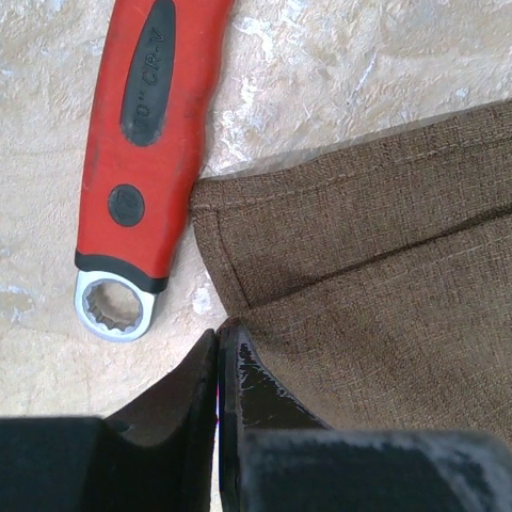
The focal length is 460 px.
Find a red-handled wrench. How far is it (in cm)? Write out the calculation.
Location: (158, 77)
Edges: (87, 153), (197, 175)
Size in pixels = √((197 − 87)² + (175 − 153)²) = 112 px
True size ≈ 3.4 cm
Depth = focal length × true size / size in pixels = 460 × 3.4 / 112 = 14.0 cm
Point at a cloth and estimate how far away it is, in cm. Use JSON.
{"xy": [452, 269], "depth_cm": 15.0}
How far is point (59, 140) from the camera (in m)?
0.155
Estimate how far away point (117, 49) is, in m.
0.128
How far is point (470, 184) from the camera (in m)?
0.141
